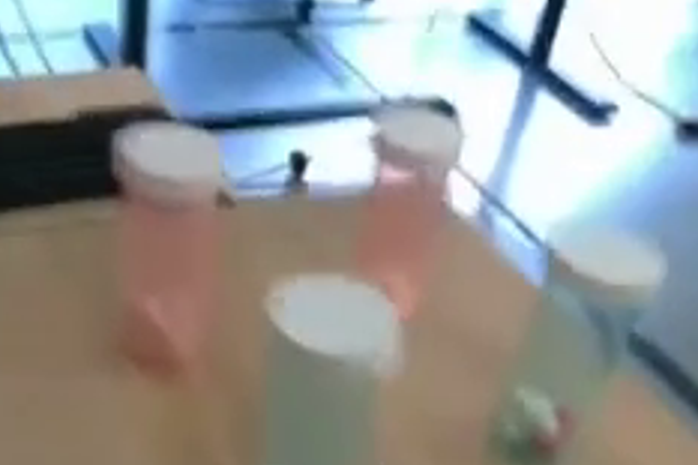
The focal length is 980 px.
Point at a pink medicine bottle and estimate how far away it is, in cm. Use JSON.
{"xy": [166, 157], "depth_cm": 23.4}
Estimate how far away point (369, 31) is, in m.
3.258
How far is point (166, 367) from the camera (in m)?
0.266
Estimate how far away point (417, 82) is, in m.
2.979
